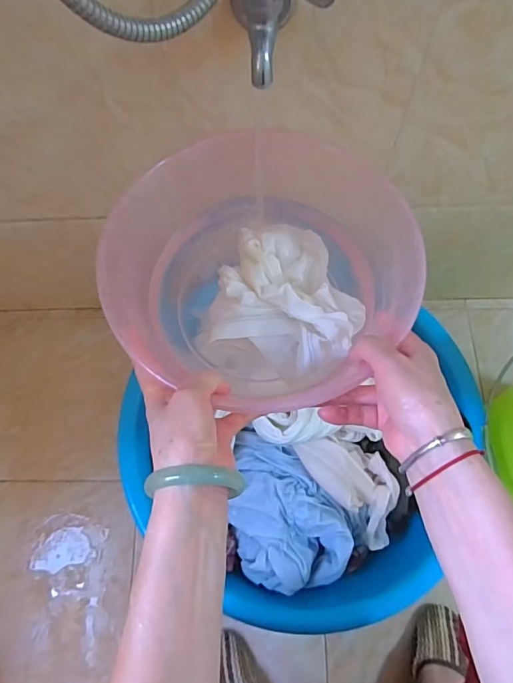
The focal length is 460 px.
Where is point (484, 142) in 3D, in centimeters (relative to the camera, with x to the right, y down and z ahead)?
(24.7, -21.6, 49.7)

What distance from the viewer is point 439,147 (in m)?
0.50

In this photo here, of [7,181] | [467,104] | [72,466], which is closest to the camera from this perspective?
[467,104]

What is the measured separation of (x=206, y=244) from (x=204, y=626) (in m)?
0.37

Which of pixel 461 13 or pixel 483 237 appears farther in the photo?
pixel 483 237

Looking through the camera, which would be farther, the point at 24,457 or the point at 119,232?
the point at 24,457

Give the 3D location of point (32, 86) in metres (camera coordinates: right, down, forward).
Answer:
(-0.206, -0.234, 0.421)

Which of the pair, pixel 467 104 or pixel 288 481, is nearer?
pixel 467 104

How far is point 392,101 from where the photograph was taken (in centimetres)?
44.2

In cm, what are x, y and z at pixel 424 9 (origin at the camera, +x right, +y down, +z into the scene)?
(13.2, -26.2, 36.3)

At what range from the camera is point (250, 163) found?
1.632ft

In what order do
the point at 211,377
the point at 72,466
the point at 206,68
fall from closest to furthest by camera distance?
the point at 211,377, the point at 206,68, the point at 72,466

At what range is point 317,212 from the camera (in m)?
0.52

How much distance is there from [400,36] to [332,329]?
255mm

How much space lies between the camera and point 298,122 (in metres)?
0.46

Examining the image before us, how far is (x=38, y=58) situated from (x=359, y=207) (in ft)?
1.09

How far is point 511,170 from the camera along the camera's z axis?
53.5 centimetres

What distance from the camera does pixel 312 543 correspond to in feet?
1.98

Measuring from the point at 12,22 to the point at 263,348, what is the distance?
0.34 m

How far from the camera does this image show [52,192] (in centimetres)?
56.1

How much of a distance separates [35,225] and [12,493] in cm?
44.0

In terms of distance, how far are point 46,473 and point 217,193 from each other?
55.7 cm

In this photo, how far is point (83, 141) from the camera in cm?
49.1
